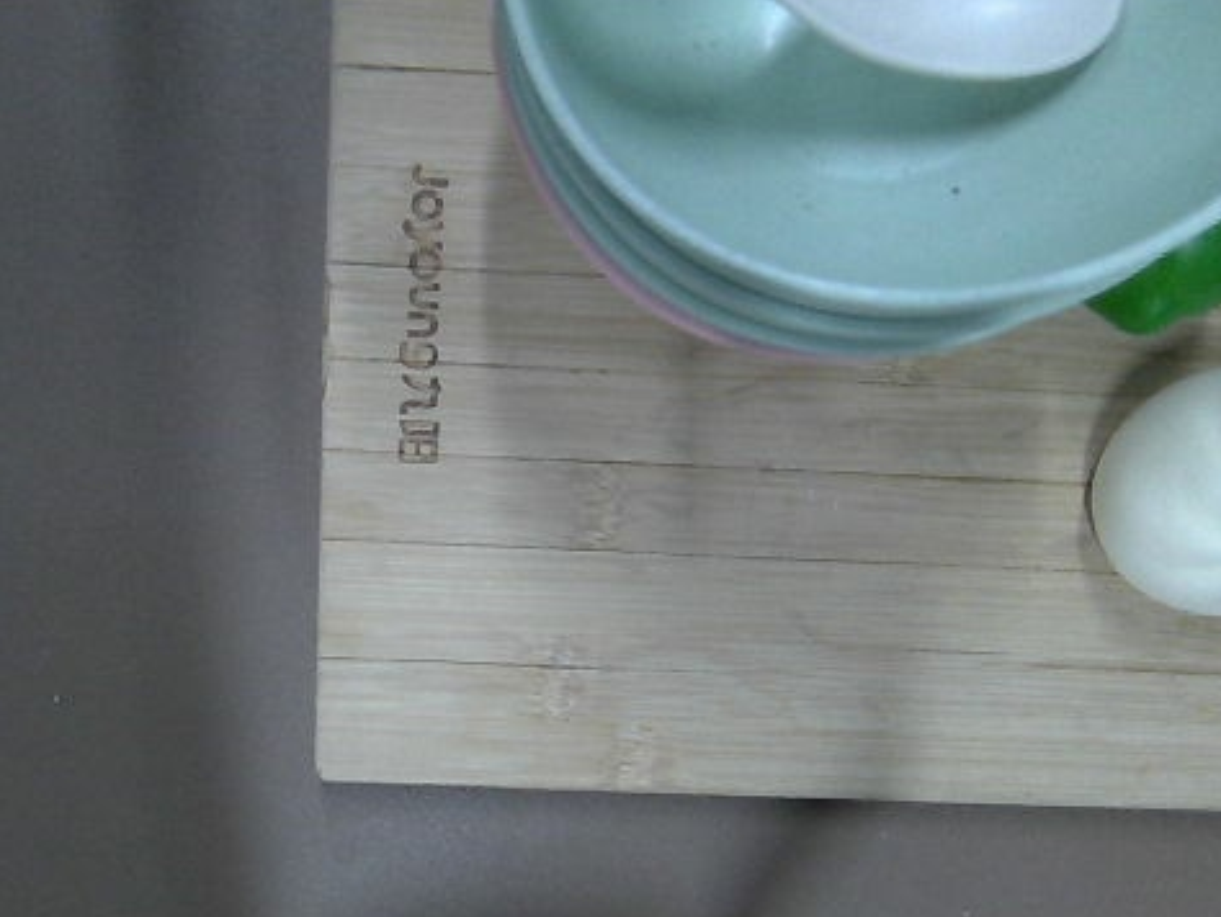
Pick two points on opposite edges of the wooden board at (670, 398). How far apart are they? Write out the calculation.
Physical span ≈ 20.0 cm
Edges: (327, 389), (1123, 410)
Span in pixels = √((1123 − 327)² + (410 − 389)²) = 796 px
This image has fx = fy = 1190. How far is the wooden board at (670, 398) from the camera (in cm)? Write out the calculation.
Depth = focal length × physical span ÷ span in pixels = 1190 × 20.0 ÷ 796 = 29.9 cm
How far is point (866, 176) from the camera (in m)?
0.232
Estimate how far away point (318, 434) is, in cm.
30.7
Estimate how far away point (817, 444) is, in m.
0.300
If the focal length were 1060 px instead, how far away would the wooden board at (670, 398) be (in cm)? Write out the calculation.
Depth = focal length × physical span ÷ span in pixels = 1060 × 20.0 ÷ 796 = 26.6 cm
